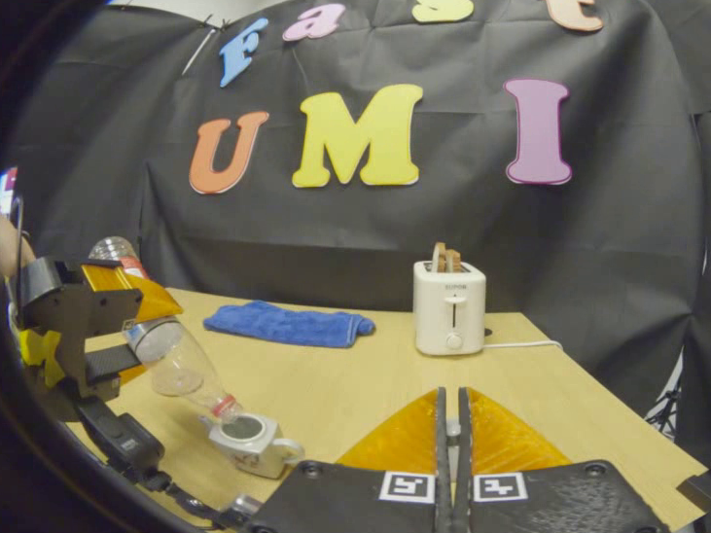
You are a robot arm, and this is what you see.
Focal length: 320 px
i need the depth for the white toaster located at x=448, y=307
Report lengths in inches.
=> 20 inches
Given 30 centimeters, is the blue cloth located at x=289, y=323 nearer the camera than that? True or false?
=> false
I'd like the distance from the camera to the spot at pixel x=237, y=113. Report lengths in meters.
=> 0.87 meters
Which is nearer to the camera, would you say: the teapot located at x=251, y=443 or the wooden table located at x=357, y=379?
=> the teapot
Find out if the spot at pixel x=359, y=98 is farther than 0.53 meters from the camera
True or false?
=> true
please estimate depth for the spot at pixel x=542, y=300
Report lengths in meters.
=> 0.68 meters
